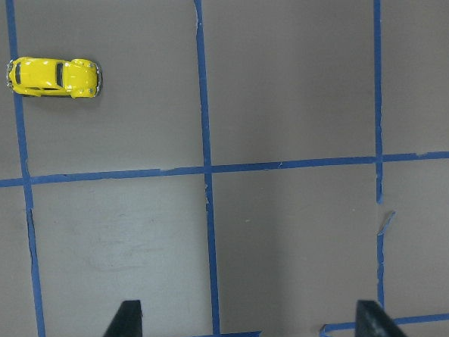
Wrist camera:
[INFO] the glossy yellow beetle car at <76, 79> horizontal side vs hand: left
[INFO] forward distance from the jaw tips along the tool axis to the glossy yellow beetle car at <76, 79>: 29.1 centimetres
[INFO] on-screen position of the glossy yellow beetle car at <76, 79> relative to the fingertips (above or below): above
